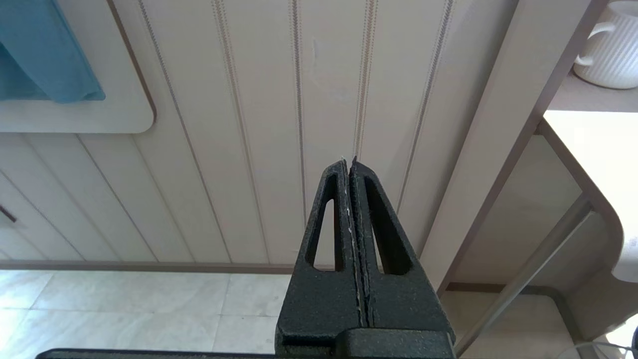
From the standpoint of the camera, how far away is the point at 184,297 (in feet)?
3.29

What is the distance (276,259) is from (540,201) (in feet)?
2.37

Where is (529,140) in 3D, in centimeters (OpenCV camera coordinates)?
(28.4, -5.8, 44.2)

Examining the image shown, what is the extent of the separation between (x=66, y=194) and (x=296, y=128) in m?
0.64

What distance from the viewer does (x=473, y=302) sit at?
1002mm

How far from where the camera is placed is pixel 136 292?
3.340 ft

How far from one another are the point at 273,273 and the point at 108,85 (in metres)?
0.70

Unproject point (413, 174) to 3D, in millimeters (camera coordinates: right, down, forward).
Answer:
(212, -20, 748)

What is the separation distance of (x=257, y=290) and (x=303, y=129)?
59.2 centimetres

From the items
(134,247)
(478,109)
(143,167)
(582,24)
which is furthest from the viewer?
(134,247)

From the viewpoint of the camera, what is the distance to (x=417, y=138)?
2.227ft

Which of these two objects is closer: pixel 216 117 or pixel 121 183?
pixel 216 117

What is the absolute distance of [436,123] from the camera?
0.65 meters

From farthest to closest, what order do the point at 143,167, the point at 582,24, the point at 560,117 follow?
the point at 143,167 → the point at 560,117 → the point at 582,24

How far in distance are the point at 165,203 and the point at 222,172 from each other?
8.07 inches

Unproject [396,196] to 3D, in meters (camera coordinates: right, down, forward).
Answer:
(0.185, 0.033, 0.803)

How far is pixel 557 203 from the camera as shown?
2.512ft

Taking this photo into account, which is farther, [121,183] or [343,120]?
[121,183]

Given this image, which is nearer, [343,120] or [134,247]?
[343,120]

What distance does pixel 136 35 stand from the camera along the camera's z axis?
1.797 ft

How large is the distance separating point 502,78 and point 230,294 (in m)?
0.91

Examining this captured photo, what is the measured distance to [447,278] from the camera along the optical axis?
2.399 feet

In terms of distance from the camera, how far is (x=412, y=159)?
71.7 centimetres
